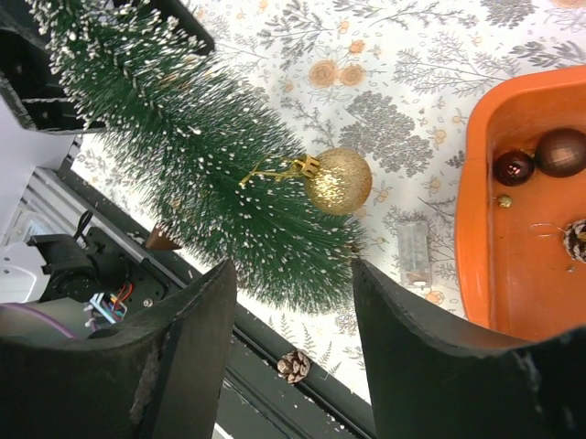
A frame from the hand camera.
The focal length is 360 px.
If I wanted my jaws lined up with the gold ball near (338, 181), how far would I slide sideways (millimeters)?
24 mm right

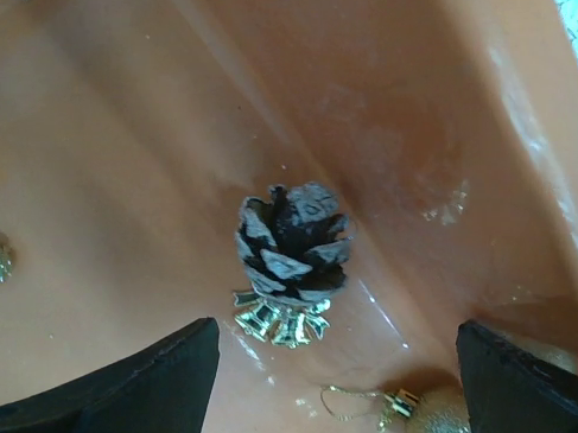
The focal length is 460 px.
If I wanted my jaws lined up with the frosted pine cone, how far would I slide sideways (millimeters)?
14 mm left

